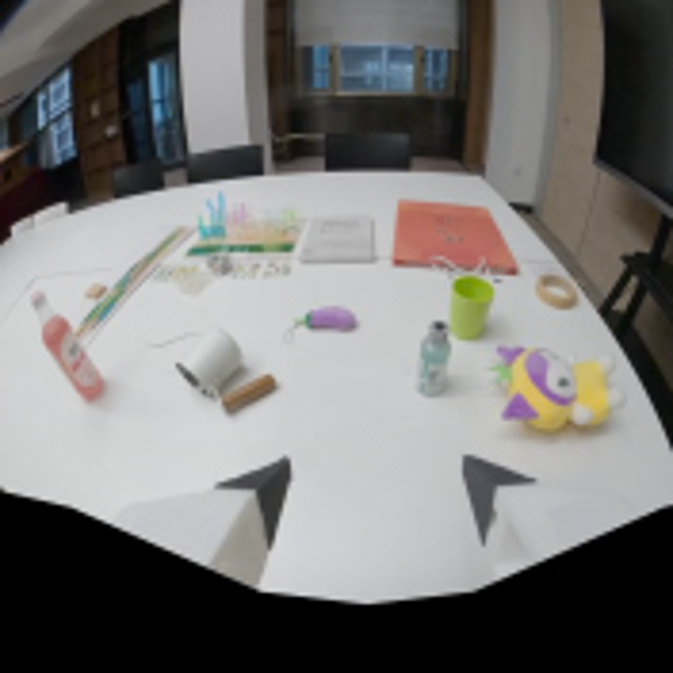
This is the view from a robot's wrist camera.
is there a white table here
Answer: yes
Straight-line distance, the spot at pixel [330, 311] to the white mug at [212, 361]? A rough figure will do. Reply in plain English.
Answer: approx 219 mm
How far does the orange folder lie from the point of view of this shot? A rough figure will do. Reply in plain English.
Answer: That's 799 mm.
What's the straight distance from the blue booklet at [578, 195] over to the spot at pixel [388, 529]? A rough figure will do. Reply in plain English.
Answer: I don't see any blue booklet in this image.
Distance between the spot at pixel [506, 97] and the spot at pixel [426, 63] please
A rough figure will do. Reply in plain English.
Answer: Looks like 2130 mm.
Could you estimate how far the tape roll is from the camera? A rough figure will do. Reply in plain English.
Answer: It's roughly 631 mm from the lens.
